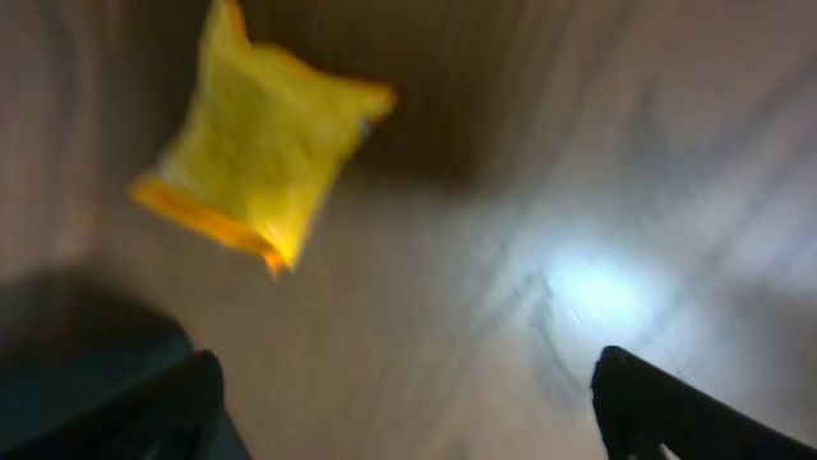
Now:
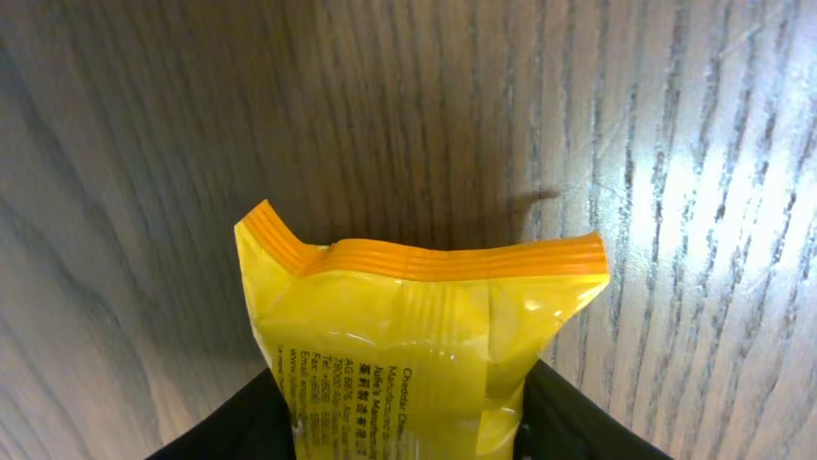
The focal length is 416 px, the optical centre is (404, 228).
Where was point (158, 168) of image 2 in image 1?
out of view
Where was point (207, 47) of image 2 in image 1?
out of view
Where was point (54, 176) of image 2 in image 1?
out of view
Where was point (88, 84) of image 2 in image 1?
out of view
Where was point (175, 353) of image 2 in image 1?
[108, 99]
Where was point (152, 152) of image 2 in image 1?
out of view
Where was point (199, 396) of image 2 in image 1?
[111, 139]
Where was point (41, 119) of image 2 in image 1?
out of view
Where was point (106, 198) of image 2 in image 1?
out of view
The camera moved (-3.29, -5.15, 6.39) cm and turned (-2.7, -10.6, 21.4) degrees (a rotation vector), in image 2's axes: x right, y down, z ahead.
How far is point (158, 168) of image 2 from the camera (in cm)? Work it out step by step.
Same point in image 1: out of view, so can't triangulate
Depth ≈ 8.9 cm
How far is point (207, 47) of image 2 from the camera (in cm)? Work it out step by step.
Same point in image 1: out of view, so can't triangulate
Depth ≈ 7.7 cm
